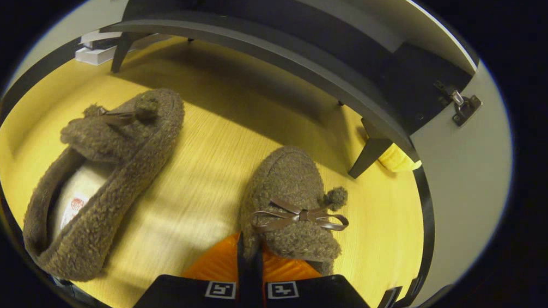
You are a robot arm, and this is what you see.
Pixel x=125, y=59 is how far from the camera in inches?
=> 7
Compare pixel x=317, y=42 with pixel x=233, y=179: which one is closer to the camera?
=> pixel x=233, y=179
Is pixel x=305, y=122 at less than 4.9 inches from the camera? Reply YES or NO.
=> NO
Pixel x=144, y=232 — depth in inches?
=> 4
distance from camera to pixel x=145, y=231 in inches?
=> 4
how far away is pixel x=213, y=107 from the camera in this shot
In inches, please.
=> 9
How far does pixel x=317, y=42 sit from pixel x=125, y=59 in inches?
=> 16
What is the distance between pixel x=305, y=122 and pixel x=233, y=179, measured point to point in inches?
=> 7
